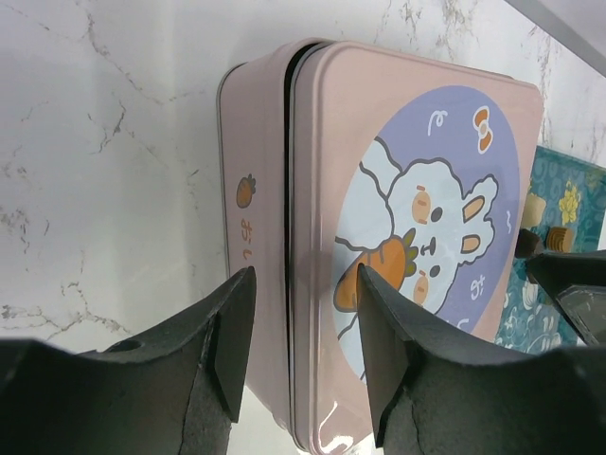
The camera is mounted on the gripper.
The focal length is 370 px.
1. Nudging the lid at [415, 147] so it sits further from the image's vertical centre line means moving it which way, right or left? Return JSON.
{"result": "right"}
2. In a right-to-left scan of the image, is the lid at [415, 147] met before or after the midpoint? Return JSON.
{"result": "before"}
